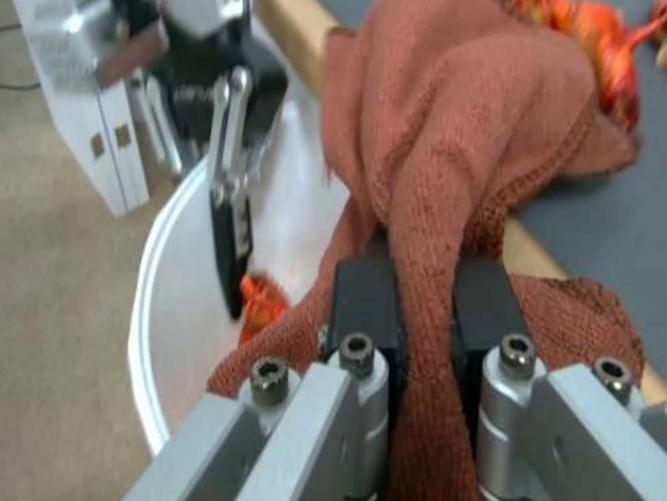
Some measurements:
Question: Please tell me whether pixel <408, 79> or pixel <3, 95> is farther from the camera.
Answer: Pixel <3, 95>.

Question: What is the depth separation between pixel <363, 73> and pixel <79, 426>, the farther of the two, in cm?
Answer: 72.8 cm.

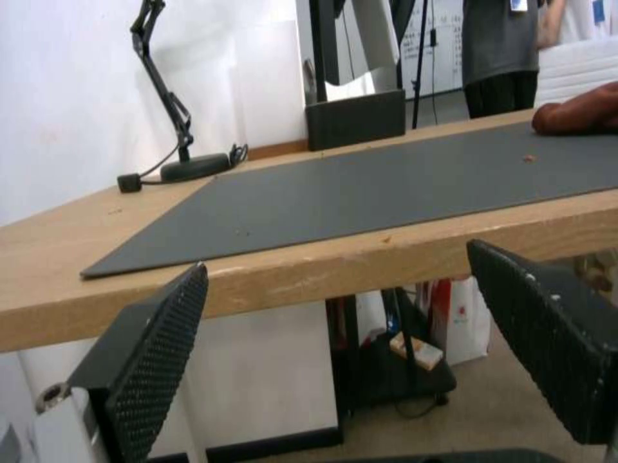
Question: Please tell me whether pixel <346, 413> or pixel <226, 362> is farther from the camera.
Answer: Pixel <346, 413>.

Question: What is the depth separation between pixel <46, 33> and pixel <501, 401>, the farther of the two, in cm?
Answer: 28.7 cm.

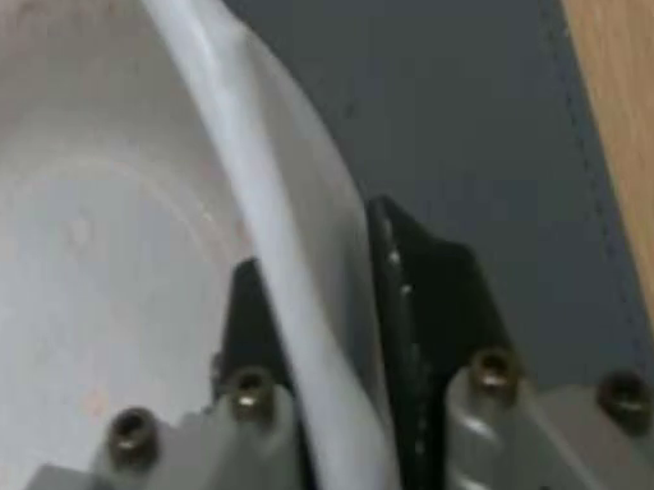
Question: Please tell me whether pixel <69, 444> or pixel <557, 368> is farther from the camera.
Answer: Pixel <69, 444>.

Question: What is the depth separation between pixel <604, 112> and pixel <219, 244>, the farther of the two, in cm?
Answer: 2.6 cm.

